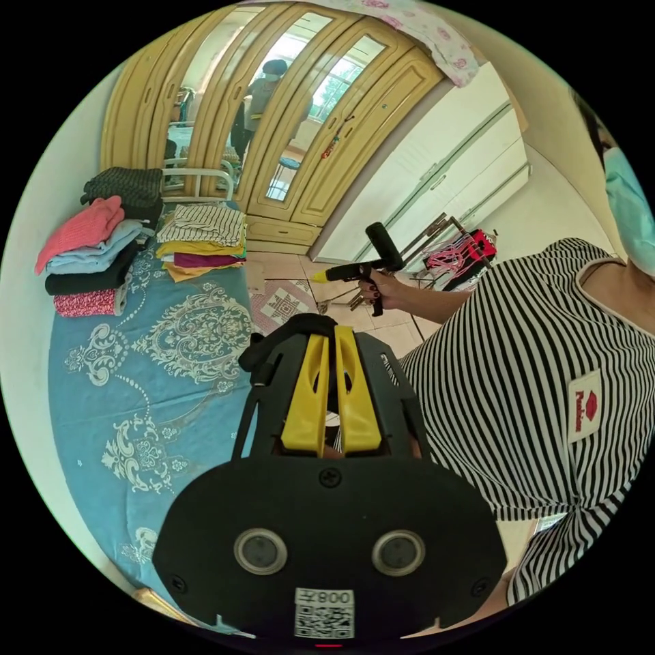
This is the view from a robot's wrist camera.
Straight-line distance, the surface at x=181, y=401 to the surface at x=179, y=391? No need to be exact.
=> About 36 millimetres.
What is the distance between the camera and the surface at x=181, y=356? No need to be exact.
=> About 582 millimetres.
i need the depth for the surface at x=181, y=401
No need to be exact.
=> About 552 millimetres.
